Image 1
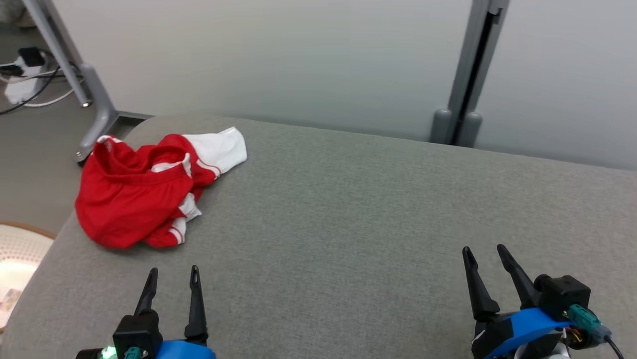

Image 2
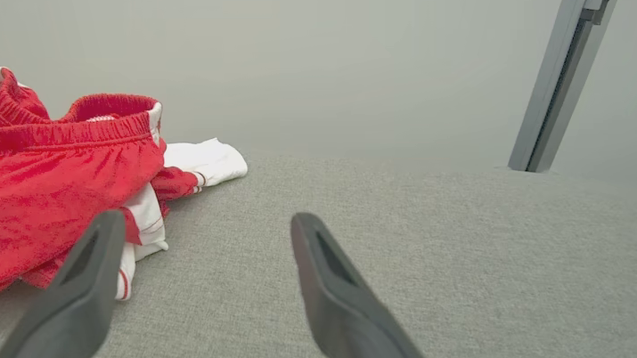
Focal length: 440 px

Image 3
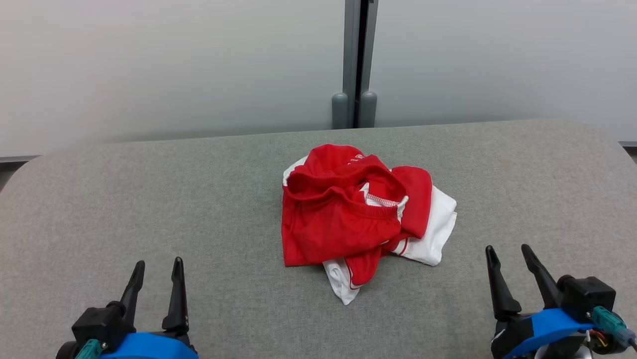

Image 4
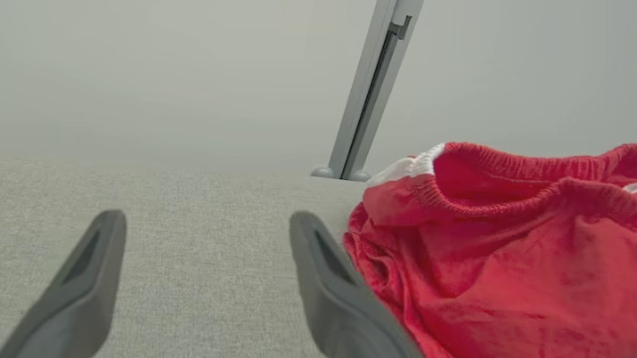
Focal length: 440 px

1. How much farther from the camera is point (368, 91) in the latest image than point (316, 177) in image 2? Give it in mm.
330 mm.
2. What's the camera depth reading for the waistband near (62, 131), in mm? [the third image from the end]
251 mm.
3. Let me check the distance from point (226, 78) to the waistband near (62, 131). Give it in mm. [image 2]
528 mm.
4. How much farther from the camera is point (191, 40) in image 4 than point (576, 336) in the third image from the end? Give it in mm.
361 mm.
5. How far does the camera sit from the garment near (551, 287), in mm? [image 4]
253 mm.
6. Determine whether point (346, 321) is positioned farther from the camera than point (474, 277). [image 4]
Nope.
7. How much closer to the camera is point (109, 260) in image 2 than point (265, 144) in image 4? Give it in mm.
658 mm.
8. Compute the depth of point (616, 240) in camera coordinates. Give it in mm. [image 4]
243 mm.
